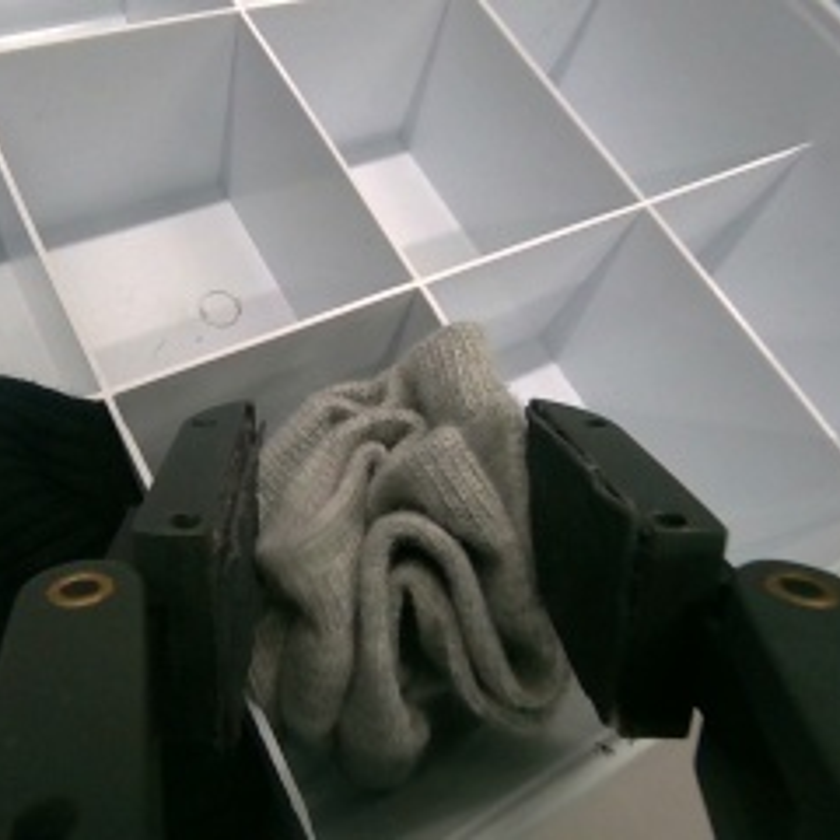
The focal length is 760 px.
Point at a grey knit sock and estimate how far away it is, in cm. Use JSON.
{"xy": [390, 463], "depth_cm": 9.2}
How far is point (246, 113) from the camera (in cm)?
18.2
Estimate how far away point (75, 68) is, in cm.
16.1
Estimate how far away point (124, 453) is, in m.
0.12
